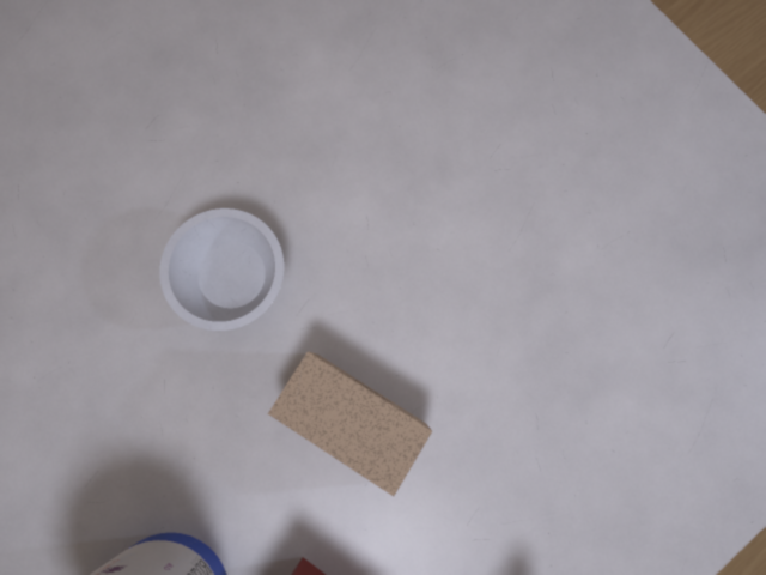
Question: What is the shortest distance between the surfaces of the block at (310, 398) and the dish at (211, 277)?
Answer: approx. 34 millimeters

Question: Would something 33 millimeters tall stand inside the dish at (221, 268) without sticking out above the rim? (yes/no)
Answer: no

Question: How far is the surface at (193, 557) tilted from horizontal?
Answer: approx. 90 deg

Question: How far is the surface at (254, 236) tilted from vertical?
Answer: approx. 28 deg

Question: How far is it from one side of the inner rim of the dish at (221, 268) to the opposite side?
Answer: approx. 59 millimeters

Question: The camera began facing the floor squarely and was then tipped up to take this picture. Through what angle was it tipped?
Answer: approx. 9 deg

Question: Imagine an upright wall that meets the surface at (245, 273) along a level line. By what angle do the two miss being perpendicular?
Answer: approx. 0 deg

